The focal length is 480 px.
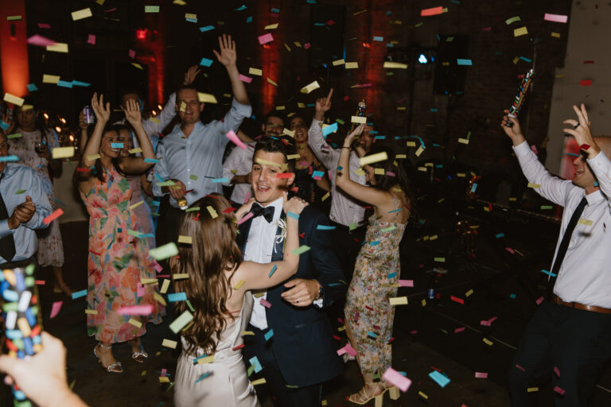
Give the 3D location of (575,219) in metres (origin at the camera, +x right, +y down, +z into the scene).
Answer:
(1.44, 0.08, 2.58)

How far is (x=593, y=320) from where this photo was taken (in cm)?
244

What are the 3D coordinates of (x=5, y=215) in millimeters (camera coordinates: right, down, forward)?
(-1878, 77, 3025)

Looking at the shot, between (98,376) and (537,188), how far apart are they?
129 inches

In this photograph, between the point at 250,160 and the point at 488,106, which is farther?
the point at 488,106

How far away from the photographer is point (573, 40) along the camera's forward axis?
7695 mm

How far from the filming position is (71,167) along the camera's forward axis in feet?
25.2

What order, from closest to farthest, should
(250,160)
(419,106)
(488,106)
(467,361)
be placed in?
(467,361), (250,160), (488,106), (419,106)

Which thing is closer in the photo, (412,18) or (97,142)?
(97,142)

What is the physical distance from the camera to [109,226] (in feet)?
11.4

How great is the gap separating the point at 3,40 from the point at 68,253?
273 inches

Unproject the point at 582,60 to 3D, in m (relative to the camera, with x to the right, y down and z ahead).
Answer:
(4.37, -2.26, 7.61)

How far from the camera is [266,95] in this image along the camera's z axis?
12.1 meters

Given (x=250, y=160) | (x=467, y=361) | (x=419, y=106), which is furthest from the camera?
(x=419, y=106)

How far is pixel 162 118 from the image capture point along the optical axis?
15.7ft

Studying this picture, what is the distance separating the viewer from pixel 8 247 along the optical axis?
9.86ft

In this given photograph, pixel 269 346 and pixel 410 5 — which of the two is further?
pixel 410 5

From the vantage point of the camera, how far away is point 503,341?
13.9ft

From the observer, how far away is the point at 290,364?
227cm

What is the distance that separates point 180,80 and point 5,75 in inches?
168

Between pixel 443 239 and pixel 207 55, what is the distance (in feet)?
26.4

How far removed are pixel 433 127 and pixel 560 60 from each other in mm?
3040

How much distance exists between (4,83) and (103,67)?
2.95 meters
